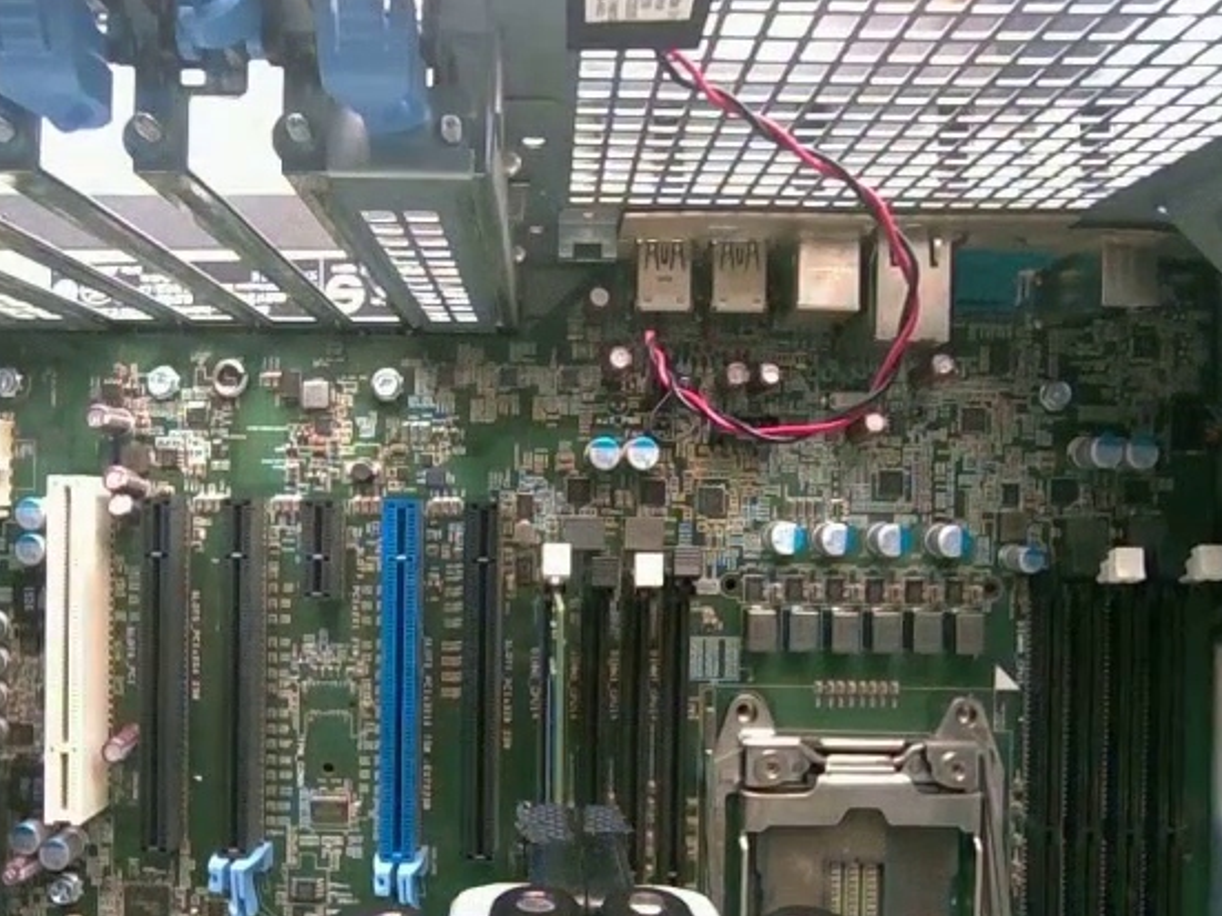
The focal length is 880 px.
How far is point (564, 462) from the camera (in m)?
0.225
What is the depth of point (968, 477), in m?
0.224
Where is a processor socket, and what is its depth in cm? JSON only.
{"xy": [866, 799], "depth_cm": 21.6}
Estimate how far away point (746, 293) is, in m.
0.209
